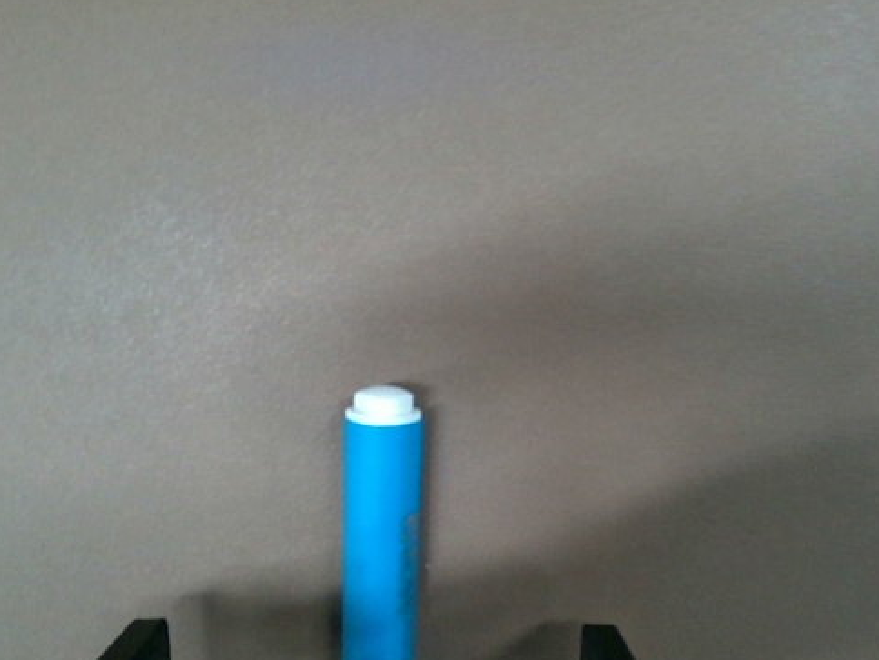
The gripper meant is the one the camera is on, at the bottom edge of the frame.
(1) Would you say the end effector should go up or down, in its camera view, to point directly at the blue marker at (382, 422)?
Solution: up
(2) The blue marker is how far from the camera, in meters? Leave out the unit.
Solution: 0.140
